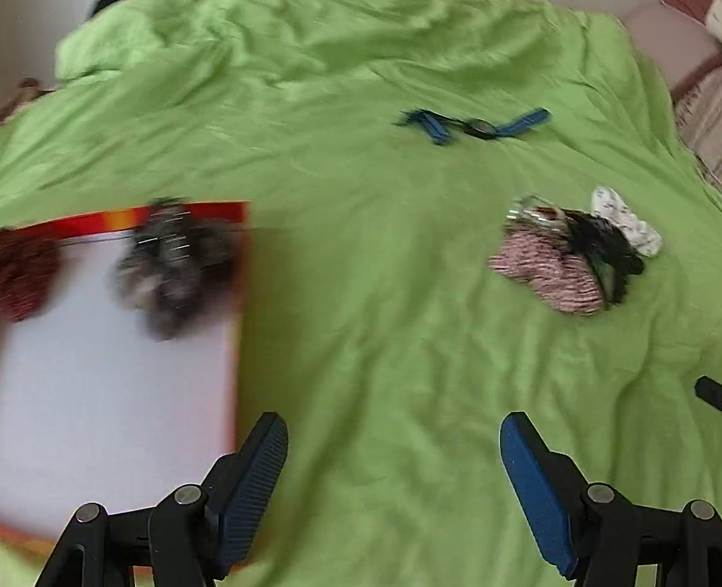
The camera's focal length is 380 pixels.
1. Would you say the spot at pixel [102, 363] is behind the spot at pixel [548, 310], depth-wise, from the camera's view? Yes or no?
no
2. How far is the spot at pixel [87, 407] from where the picture was taken? [inches] Tell me briefly.
About 7.7 in.
3. What's the range from the camera to the spot at pixel [187, 391]? [inches] Tell me briefly.
8.5 in, roughly.
